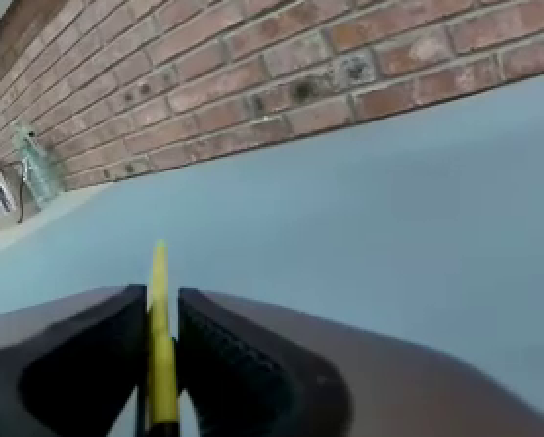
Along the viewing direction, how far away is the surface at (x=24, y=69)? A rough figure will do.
The surface at (x=24, y=69) has a depth from the camera of 65 cm.
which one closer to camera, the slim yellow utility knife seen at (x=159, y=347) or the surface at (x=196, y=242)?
The nearer to the camera, of the slim yellow utility knife seen at (x=159, y=347) and the surface at (x=196, y=242), is the slim yellow utility knife seen at (x=159, y=347).
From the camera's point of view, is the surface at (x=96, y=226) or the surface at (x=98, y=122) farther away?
Of the surface at (x=98, y=122) and the surface at (x=96, y=226), the more distant from the viewpoint is the surface at (x=98, y=122).
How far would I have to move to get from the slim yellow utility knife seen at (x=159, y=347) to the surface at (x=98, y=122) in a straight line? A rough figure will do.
Measured in 3D, the distance from the slim yellow utility knife seen at (x=159, y=347) to the surface at (x=98, y=122) is 76 cm.
